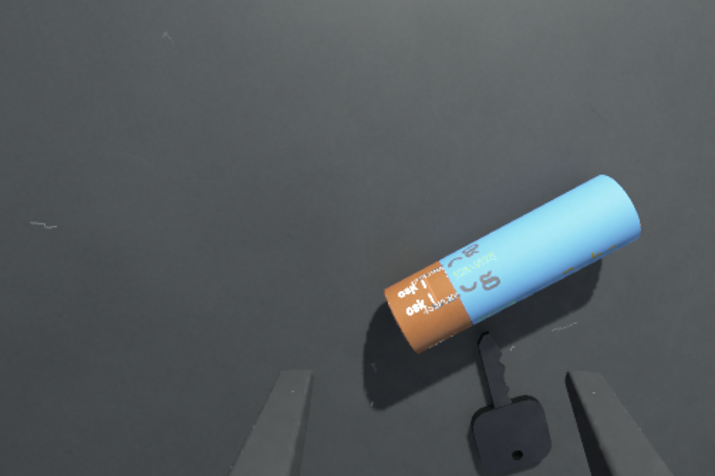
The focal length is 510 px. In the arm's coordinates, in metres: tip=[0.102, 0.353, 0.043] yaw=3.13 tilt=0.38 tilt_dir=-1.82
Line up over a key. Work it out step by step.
Key: pixel (508, 419)
Where the gripper would land: (427, 341)
Offset right in the image ≈ 0.030 m
Offset up in the image ≈ -0.037 m
Image right, in the arm's axes = (cos(yaw), sin(yaw)) = (cos(3.13), sin(3.13)) = (-1.000, 0.012)
Image up, in the arm's axes = (-sin(yaw), cos(yaw)) = (-0.012, -1.000)
Move = offset right × image right + offset up × image up = 0.030 × (-1.000, 0.012) + (-0.037) × (-0.012, -1.000) = (-0.030, 0.037) m
New position = tip + move = (0.102, 0.353) + (-0.030, 0.037) = (0.072, 0.390) m
Length of the move = √((-0.030)² + 0.037²) = 0.048 m
Lined up before moving (within 0.02 m)? 0.048 ≥ 0.02, so no
